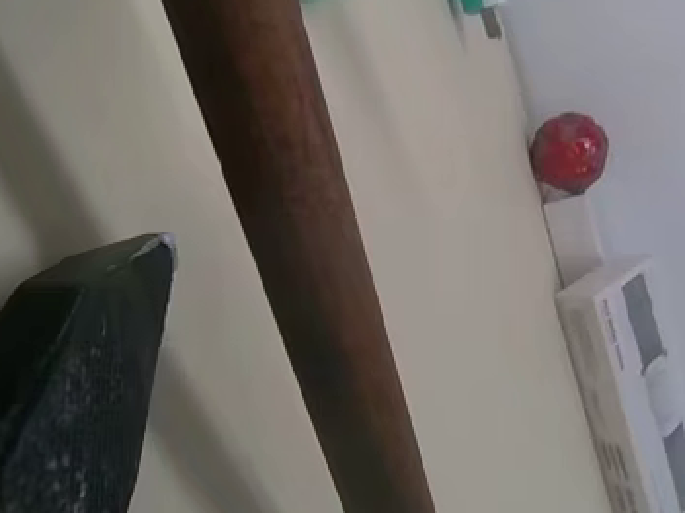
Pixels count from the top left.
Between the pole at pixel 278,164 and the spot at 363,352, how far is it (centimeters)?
2.6 centimeters.

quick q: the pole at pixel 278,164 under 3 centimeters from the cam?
No.

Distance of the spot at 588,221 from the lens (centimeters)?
54.6 centimeters.

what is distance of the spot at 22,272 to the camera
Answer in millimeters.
92 millimeters.

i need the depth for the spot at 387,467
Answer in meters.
0.100 meters.

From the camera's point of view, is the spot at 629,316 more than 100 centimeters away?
No.

